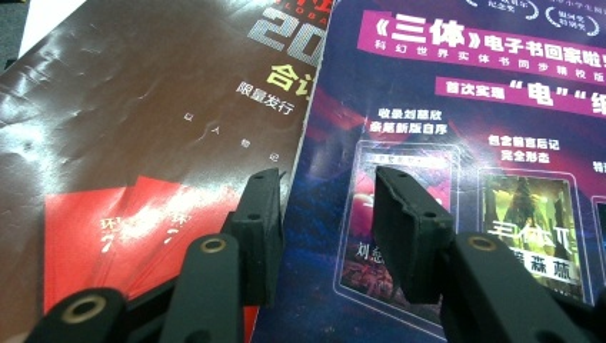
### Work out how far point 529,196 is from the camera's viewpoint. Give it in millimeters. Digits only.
121

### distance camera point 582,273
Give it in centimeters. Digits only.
11.2

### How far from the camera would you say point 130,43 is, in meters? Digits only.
0.131

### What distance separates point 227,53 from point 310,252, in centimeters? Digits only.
9.2

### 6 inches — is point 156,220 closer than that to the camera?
Yes

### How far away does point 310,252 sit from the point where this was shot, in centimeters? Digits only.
10.4

